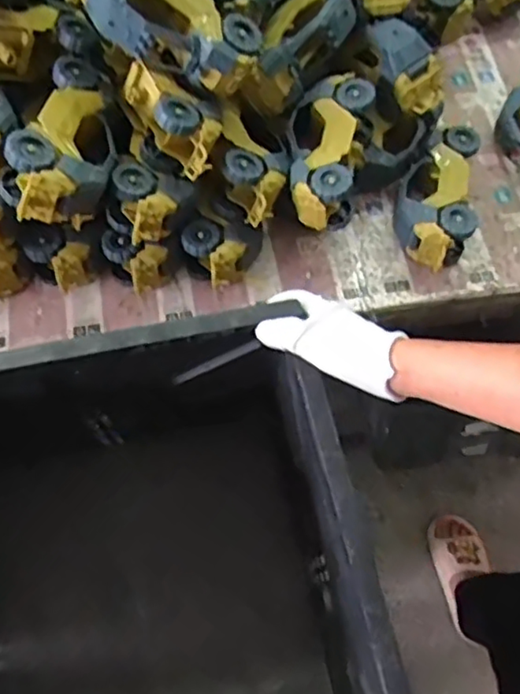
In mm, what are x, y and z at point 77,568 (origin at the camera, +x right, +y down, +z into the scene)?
(-204, 248, 704)

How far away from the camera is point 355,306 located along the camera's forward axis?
0.67 m

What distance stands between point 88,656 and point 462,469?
82.0 centimetres

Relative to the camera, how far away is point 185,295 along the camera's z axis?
674mm

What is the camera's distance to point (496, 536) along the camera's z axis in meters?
1.18

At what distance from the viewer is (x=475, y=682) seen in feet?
3.74

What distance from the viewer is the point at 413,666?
1.17 meters

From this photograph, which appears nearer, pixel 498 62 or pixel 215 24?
pixel 215 24

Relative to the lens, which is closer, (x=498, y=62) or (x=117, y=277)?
(x=117, y=277)

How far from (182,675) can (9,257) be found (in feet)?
1.57

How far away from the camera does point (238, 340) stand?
55.7 cm

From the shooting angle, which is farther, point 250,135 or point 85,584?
point 85,584

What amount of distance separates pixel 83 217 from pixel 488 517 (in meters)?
1.01

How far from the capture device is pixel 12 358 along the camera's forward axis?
512 millimetres

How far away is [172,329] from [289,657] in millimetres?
409

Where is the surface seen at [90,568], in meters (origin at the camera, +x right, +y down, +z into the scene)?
(-0.191, 0.250, 0.708)

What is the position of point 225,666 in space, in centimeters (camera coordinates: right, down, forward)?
(-3.8, 35.3, 68.8)

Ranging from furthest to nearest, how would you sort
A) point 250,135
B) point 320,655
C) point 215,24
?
1. point 320,655
2. point 250,135
3. point 215,24

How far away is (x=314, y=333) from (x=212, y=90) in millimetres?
246

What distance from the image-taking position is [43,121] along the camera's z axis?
547 millimetres

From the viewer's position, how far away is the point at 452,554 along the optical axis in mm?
1157

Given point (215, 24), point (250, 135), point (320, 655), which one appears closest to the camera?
point (215, 24)

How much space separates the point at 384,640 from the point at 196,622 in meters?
0.33
